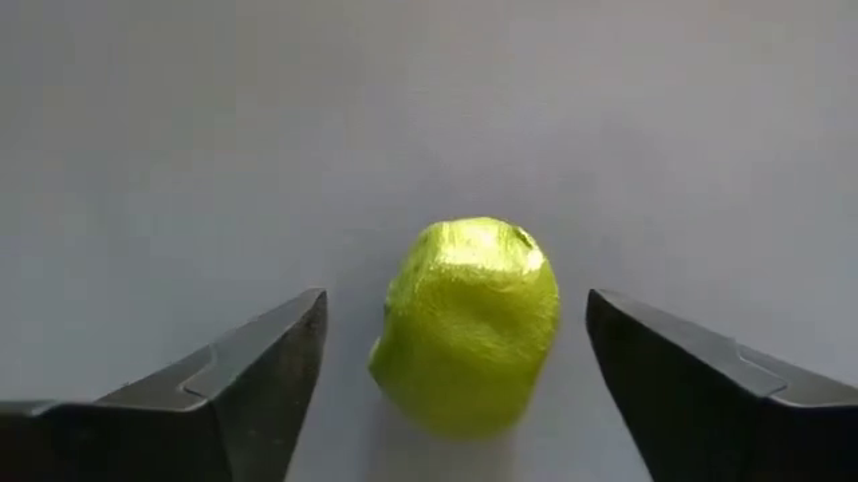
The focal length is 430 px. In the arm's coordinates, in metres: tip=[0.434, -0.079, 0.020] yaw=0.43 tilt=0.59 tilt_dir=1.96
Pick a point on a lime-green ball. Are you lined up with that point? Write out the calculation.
Lime-green ball: pixel (467, 328)
Going straight down, the gripper lands at: (471, 315)
Error right in the image ≈ -0.003 m
Error up in the image ≈ -0.004 m
Image right, in the arm's axes = (cos(yaw), sin(yaw)) = (cos(0.43), sin(0.43)) = (0.909, 0.417)
Image up, in the arm's axes = (-sin(yaw), cos(yaw)) = (-0.417, 0.909)
Move = error right · image right + error up · image up = -0.003 · (0.909, 0.417) + (-0.004) · (-0.417, 0.909) = (-0.001, -0.005) m
Goal = tip + move = (0.434, -0.079) + (-0.001, -0.005) = (0.433, -0.084) m
Distance to move = √((-0.001)² + (-0.005)²) = 0.005 m
Lined up (within 0.02 m)? 0.005 < 0.02, so yes
